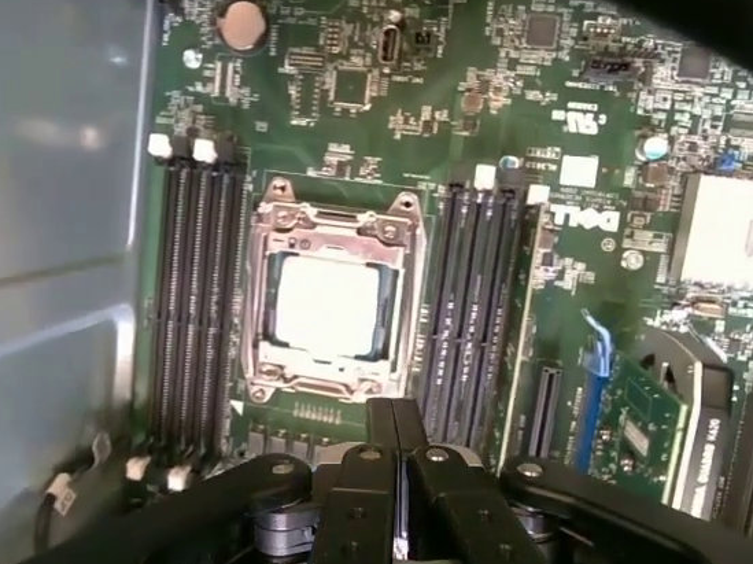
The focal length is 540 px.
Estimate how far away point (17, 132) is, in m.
0.17
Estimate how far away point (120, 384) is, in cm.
25.6
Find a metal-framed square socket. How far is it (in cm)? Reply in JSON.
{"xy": [329, 224], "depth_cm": 23.0}
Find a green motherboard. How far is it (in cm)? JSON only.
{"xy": [487, 121], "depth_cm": 22.0}
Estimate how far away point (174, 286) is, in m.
0.25
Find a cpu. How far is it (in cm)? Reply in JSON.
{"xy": [324, 303], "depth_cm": 23.1}
